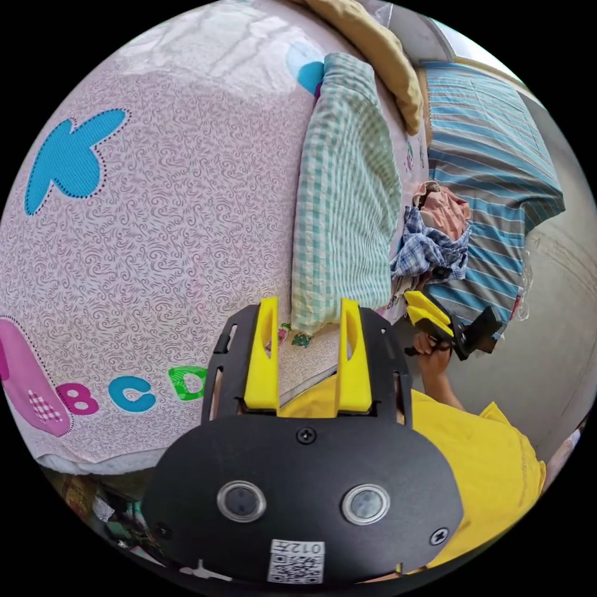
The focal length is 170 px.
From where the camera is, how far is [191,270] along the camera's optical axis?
0.14 metres

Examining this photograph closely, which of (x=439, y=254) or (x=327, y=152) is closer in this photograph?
(x=327, y=152)

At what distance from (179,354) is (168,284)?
72mm

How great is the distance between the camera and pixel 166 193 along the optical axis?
0.10 metres

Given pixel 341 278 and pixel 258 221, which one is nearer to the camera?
pixel 258 221

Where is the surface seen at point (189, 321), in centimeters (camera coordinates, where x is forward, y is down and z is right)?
(14.8, 1.7, -10.6)

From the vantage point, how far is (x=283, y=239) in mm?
200

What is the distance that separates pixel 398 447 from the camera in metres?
0.04

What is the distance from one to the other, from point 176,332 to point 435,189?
983 millimetres

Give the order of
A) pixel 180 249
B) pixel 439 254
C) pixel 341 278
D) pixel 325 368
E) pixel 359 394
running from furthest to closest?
pixel 439 254 > pixel 325 368 > pixel 341 278 > pixel 180 249 > pixel 359 394

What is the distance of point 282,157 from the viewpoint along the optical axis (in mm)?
158

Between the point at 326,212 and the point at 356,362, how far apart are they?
183mm

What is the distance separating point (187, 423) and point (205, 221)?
0.786ft

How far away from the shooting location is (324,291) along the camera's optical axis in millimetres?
216

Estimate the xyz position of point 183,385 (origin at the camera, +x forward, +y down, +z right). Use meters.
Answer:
(0.156, 0.090, -0.130)

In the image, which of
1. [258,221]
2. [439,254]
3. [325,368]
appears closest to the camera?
[258,221]

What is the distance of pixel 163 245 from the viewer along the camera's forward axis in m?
0.11

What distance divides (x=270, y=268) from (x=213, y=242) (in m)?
0.07

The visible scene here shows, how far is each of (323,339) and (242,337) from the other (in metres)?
0.24

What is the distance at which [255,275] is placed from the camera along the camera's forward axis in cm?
18.9

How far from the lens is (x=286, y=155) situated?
6.27 inches

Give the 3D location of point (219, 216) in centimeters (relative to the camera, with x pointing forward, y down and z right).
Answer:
(13.9, -8.0, -7.5)
